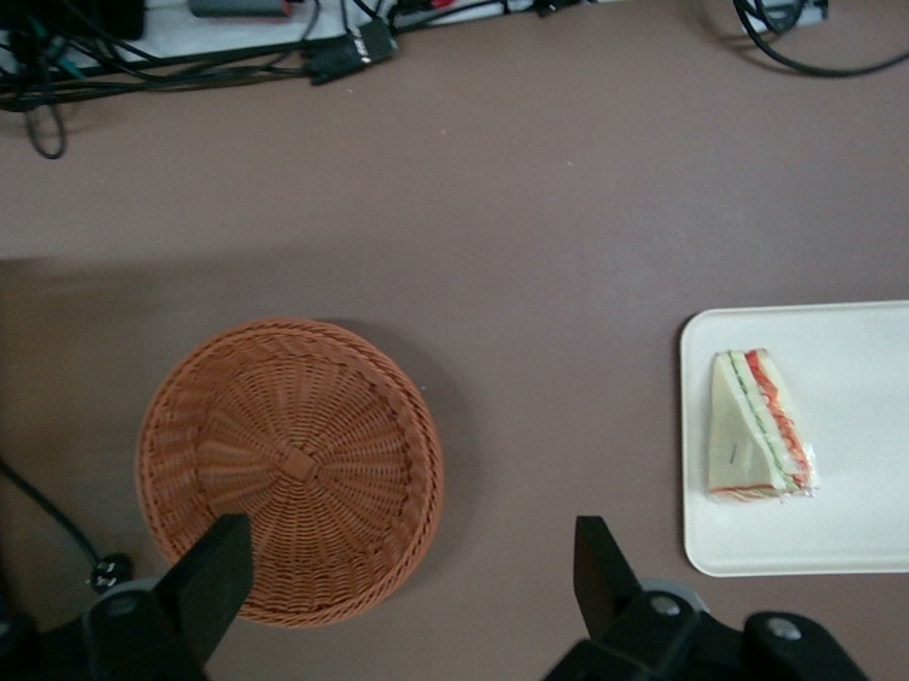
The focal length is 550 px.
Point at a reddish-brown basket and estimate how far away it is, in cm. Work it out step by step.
Pixel: (286, 424)
Opposite edges: (169, 375), (416, 564)
Apparent size = √((416 - 169)² + (564 - 375)²) = 311 px
True size ≈ 28.7 cm
Distance = focal length · true size / apparent size = 550 · 28.7 / 311 = 50.8 cm
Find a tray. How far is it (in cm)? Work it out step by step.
Pixel: (841, 355)
Opposite edges: (794, 307), (798, 574)
Apparent size = √((798 - 794)² + (574 - 307)²) = 267 px
True size ≈ 26.3 cm
Distance = focal length · true size / apparent size = 550 · 26.3 / 267 = 54.2 cm
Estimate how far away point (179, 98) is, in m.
0.551
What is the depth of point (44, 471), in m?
0.577
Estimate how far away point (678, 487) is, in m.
0.546
